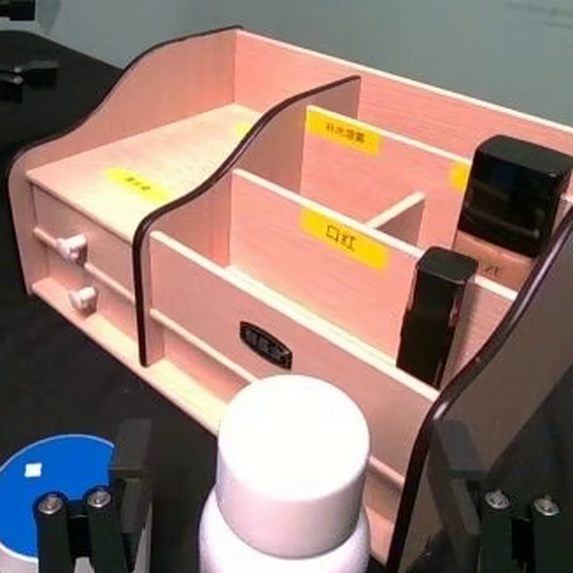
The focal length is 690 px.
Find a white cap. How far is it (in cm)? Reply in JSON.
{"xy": [293, 435], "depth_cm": 15.6}
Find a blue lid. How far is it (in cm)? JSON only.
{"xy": [67, 465], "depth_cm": 25.5}
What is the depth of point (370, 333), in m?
0.330
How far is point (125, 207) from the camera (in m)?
0.367
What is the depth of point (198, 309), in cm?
32.5
